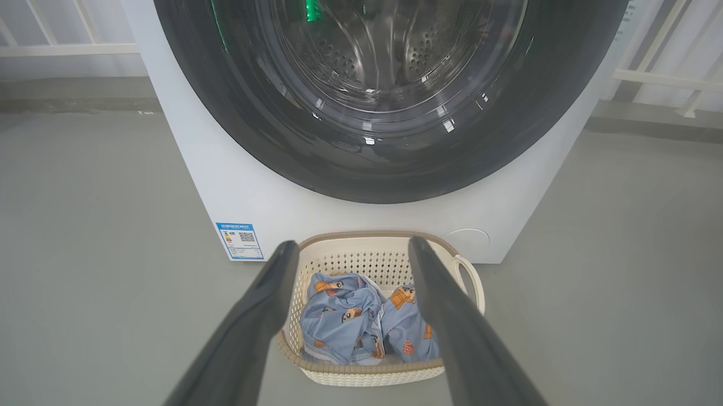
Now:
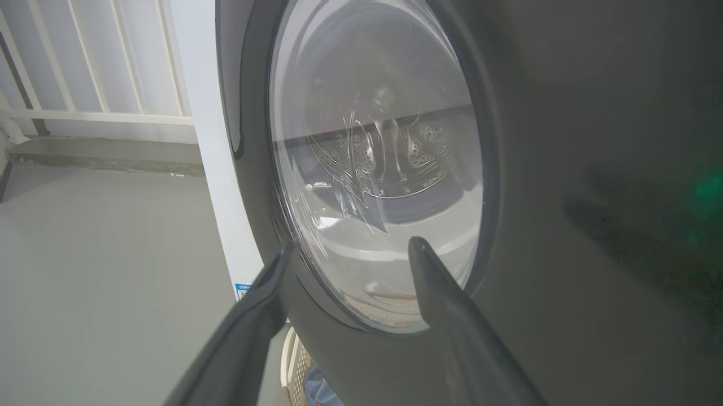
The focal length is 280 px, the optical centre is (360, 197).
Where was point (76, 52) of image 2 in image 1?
out of view
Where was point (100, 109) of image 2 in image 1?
[46, 41]
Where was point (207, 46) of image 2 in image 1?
out of view
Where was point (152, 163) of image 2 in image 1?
[115, 102]
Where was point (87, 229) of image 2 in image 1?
[53, 177]
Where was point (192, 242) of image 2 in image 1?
[170, 184]
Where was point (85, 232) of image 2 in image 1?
[51, 180]
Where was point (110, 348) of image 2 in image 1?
[93, 298]
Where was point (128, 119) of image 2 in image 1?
[79, 51]
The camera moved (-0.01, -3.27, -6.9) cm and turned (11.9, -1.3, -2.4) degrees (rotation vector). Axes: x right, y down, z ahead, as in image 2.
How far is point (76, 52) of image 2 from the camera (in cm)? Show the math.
In image 1: out of view, so can't triangulate
Depth ≈ 95.1 cm
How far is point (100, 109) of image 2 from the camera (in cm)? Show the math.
In image 1: (46, 41)
Lens distortion: too large to triangulate
Depth ≈ 105.5 cm
